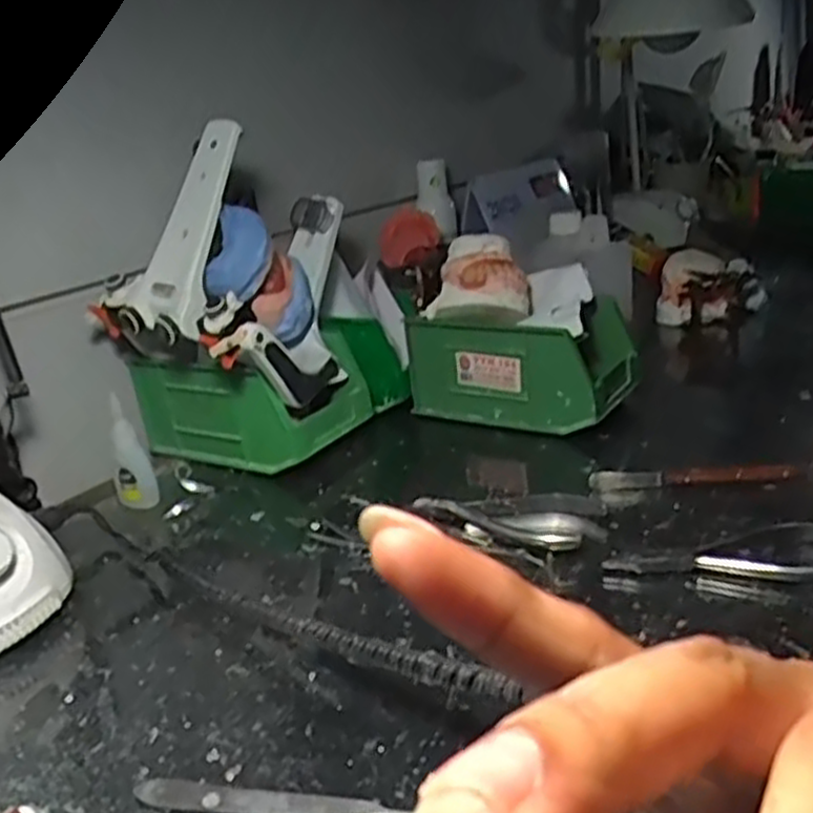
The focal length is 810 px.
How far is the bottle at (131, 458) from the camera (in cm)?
57.6
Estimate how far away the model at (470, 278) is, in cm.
64.7
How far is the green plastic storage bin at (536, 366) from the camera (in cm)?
67.1
